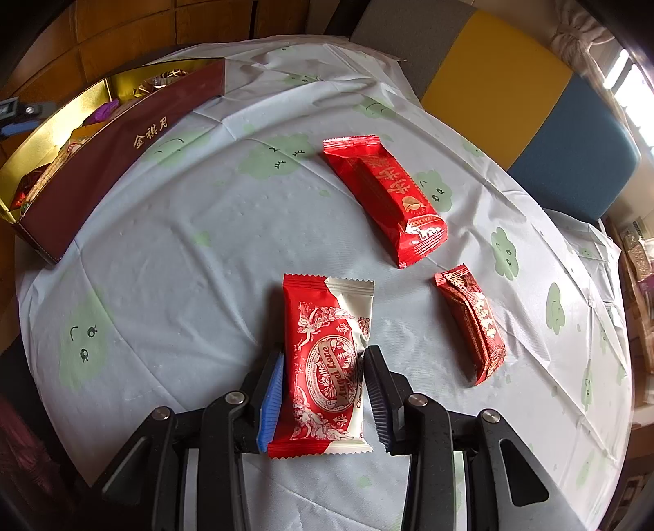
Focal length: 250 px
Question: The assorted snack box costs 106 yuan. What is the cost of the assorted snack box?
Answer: 106 yuan

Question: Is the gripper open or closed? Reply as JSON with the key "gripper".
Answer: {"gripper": "open"}

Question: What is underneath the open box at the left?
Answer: The open box is on a table covered with a pale cloth that has green cartoon shapes on it.

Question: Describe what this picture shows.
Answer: A black gripper reaches over a cloth-covered table holding several red snack packets and an open box, with a cushioned seat back in grey, yellow and blue behind it.

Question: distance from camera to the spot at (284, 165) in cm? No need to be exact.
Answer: 17 centimeters

